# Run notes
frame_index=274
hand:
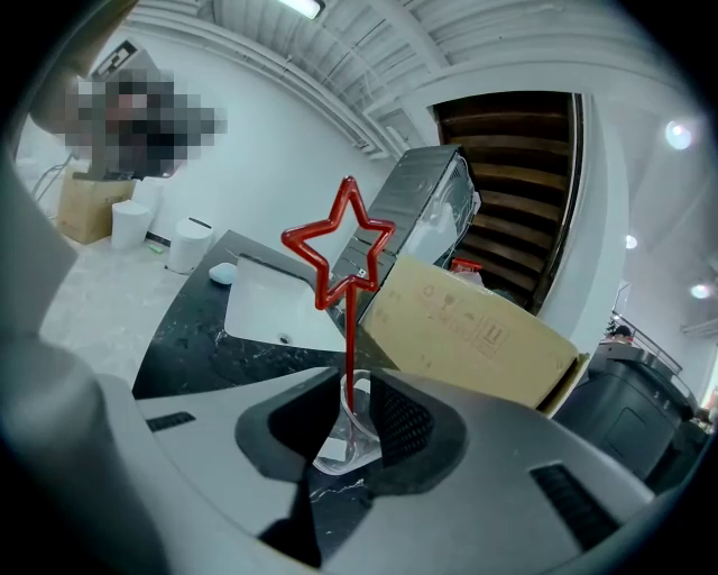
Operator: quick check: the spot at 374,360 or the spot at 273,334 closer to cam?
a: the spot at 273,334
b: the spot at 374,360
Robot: a
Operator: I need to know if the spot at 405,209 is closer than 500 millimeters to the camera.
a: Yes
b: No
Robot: b
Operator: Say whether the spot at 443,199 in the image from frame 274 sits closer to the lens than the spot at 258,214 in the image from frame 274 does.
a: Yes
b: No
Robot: a
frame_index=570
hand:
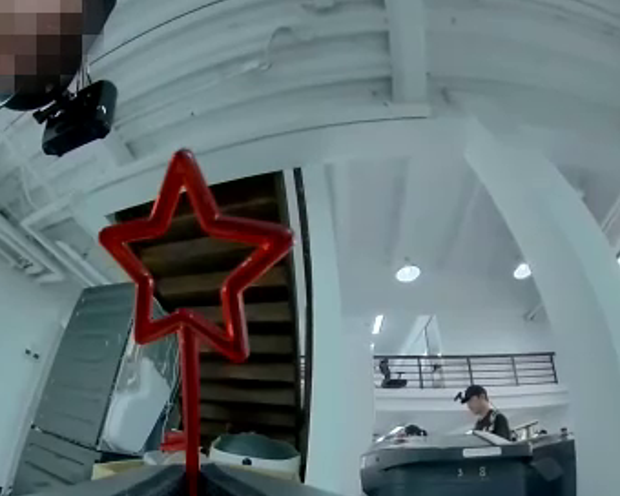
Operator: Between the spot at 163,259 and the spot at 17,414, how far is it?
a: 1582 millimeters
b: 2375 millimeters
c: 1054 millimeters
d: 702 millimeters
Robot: b
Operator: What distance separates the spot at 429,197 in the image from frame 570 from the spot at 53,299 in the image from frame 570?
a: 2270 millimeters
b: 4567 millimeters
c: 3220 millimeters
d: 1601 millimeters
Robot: b
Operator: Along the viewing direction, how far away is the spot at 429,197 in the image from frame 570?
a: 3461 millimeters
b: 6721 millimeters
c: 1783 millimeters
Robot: a
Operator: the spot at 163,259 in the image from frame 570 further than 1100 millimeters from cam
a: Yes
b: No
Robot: a
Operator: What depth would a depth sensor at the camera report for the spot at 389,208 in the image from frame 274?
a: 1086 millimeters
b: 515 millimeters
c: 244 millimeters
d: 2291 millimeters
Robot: a
